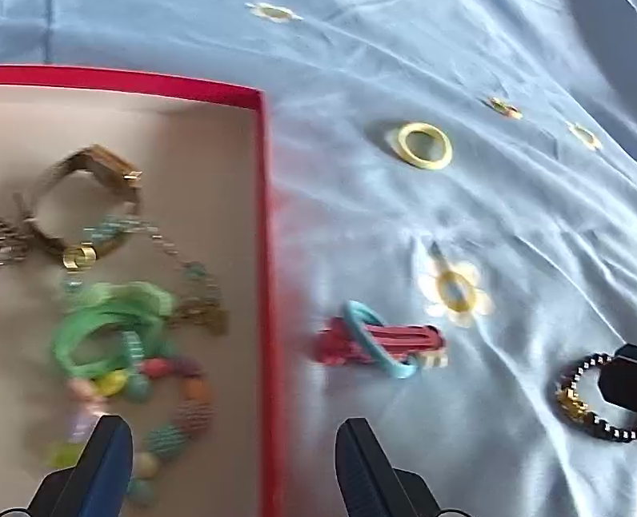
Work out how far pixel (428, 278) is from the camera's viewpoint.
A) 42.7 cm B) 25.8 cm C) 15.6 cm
B)
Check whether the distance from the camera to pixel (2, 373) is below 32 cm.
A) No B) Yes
B)
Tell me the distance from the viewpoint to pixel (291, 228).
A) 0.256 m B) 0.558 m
A)
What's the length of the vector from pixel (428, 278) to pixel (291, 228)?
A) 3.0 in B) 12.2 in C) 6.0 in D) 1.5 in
A)
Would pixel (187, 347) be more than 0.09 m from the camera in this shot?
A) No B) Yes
B)
